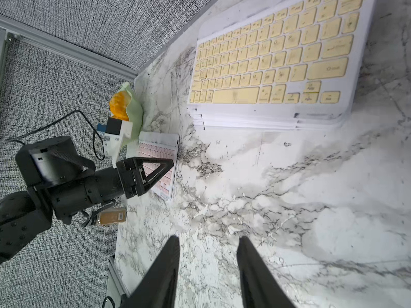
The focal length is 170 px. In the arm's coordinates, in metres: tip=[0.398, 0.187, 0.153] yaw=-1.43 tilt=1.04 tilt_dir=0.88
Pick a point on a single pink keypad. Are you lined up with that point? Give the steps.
Single pink keypad: pixel (161, 152)
Spot straight below the gripper: (308, 221)
Gap right in the picture: about -0.353 m
Gap up in the picture: about 0.127 m
Picture right, in the arm's axes = (cos(yaw), sin(yaw)) = (cos(-1.43), sin(-1.43)) = (0.140, -0.990)
Picture up, in the arm's axes = (-sin(yaw), cos(yaw)) = (0.990, 0.140)
Move = gap right * picture right + gap up * picture up = -0.353 * (0.140, -0.990) + 0.127 * (0.990, 0.140) = (0.076, 0.367) m
New position = tip + move = (0.398, 0.187) + (0.076, 0.367) = (0.474, 0.554) m
Length of the move = sqrt(0.076^2 + 0.367^2) = 0.375 m
Lined up (within 0.02 m)? 0.375 >= 0.02, so no
